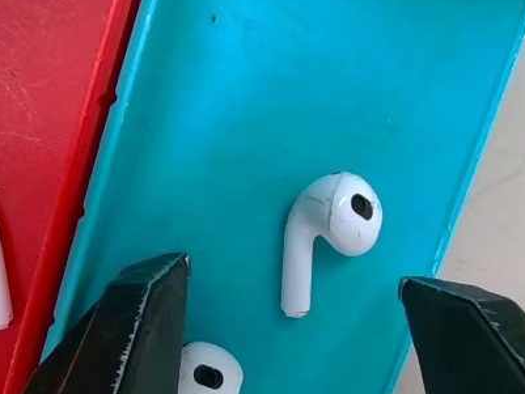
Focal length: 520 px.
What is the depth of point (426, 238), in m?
0.117
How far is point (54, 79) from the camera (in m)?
0.104
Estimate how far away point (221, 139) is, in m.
0.107
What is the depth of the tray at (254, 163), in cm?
11.1
